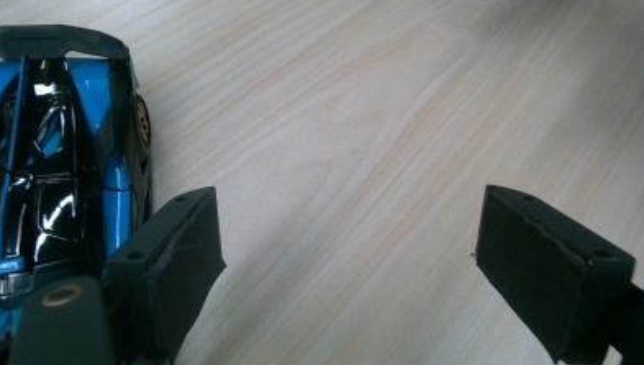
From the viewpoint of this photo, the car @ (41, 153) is 11.5 centimetres away.
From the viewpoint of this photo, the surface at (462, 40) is 21.5 centimetres away.
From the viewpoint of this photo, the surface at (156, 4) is 18.4 centimetres away.
